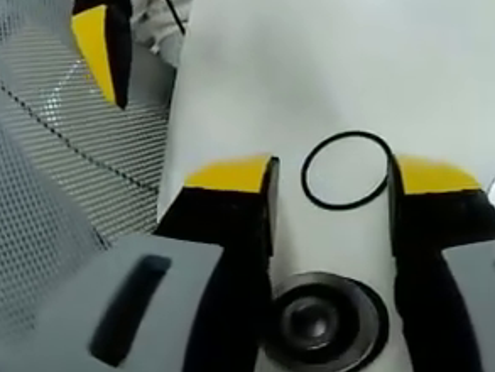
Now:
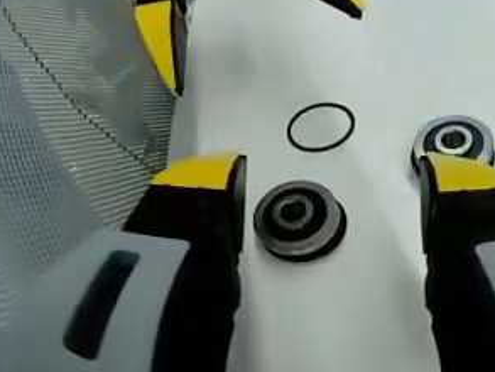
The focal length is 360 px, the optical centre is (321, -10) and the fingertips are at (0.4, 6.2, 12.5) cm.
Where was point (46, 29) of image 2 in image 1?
[11, 57]
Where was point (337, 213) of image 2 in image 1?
[373, 324]
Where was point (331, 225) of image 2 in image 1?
[361, 341]
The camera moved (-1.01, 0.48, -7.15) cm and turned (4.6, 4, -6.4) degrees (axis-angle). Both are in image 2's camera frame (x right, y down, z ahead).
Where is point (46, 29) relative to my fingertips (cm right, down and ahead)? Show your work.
Match in image 1: (11, 57)
Lens distortion: too large to triangulate
Depth ≈ 20.7 cm
Right of the camera ≈ -20.3 cm
Down from the camera ≈ 2.9 cm
From the fingertips = (right, down, depth) − fingertips = (-20.3, 2.9, 20.7) − (0.4, 6.2, 12.5) = (-20.7, -3.3, 8.2) cm
Between the fingers? no
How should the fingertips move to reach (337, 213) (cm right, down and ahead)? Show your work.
Match in image 1: (373, 324)
Lens distortion: too large to triangulate
Depth ≈ 14.3 cm
Right of the camera ≈ 0.7 cm
Down from the camera ≈ 10.3 cm
From the fingertips = (right, down, depth) − fingertips = (0.7, 10.3, 14.3) − (0.4, 6.2, 12.5) = (0.3, 4.1, 1.8) cm
Between the fingers? no
